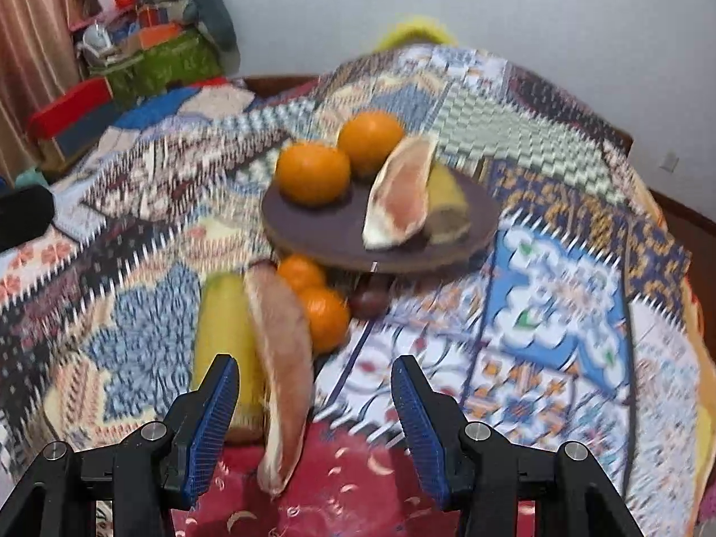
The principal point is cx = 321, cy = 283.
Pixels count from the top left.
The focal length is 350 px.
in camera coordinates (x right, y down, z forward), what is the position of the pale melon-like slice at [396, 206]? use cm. (5.9, -5.2, 23.9)
